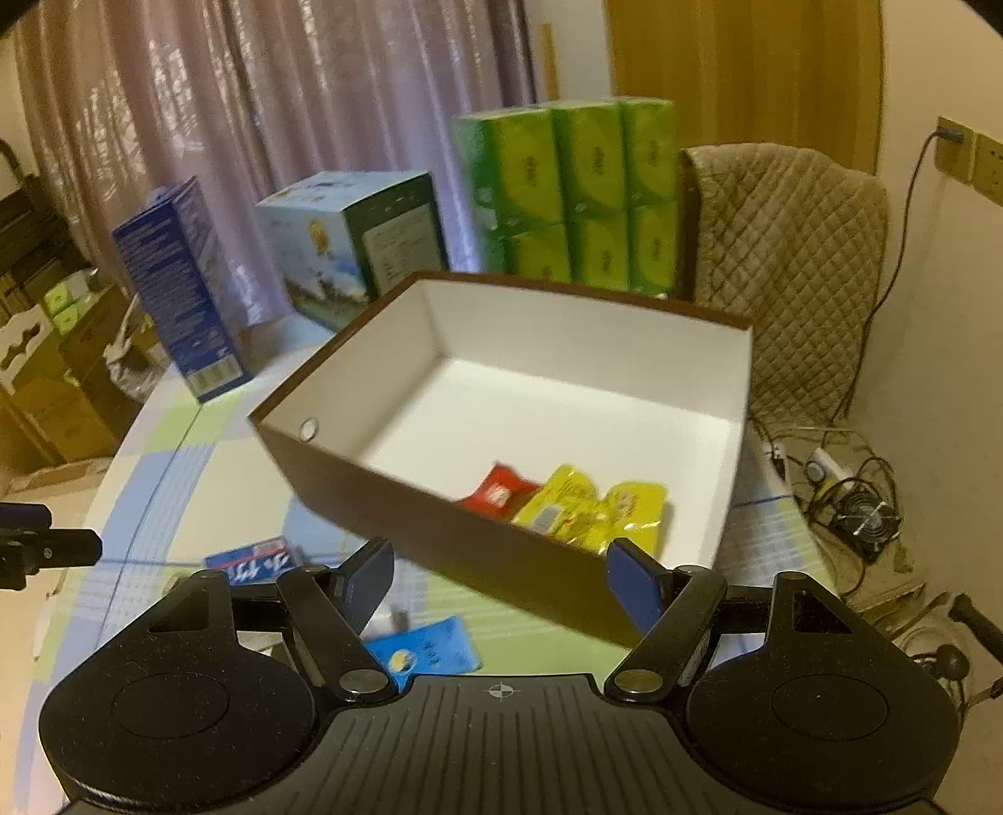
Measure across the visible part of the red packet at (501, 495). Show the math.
Actual span ~ 3.7 cm
Edge pixels: (483, 479), (517, 510)
Apparent span = sqrt((517 - 483)**2 + (510 - 479)**2) = 46 px
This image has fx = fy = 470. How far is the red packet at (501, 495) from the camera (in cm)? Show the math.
Distance from the camera = focal length * actual span / apparent span = 470 * 3.7 / 46 = 37.8 cm
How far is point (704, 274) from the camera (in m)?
0.616
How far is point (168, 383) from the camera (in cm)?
61.8
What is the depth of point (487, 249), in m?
0.508
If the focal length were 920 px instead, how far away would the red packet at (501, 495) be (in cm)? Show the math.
Distance from the camera = focal length * actual span / apparent span = 920 * 3.7 / 46 = 74.0 cm
